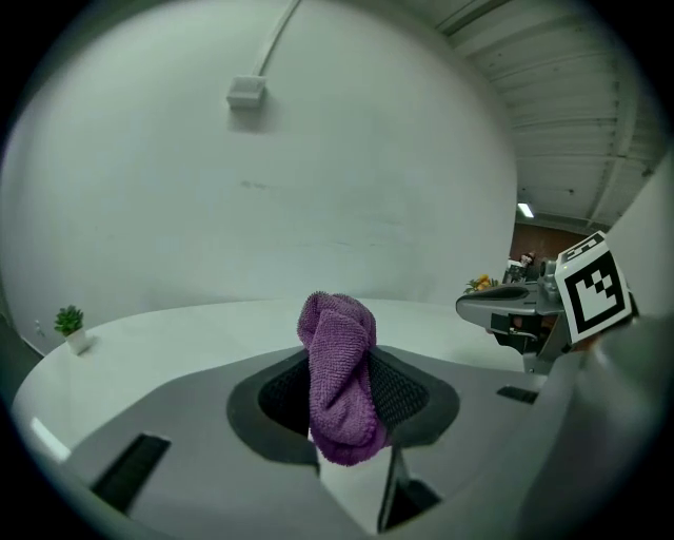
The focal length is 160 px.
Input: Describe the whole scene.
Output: A wide-angle view looks past a grey gripper pinching a purple cloth over a white table. A small green plant in a white pot stands on the left, and a device with a black-and-white square marker is on the right. Behind the table is a plain pale wall with a small box and conduit mounted on it.
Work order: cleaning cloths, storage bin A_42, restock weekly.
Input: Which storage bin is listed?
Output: Bin A_42.
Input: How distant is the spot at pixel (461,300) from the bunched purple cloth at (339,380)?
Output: Around 186 millimetres.
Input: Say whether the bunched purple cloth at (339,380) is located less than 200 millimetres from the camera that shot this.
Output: Yep.
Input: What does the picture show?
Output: A gripper holds a bunched purple cloth above a white table, with another gripper-like device visible on the right.
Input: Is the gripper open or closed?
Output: It is closed around a purple cloth.
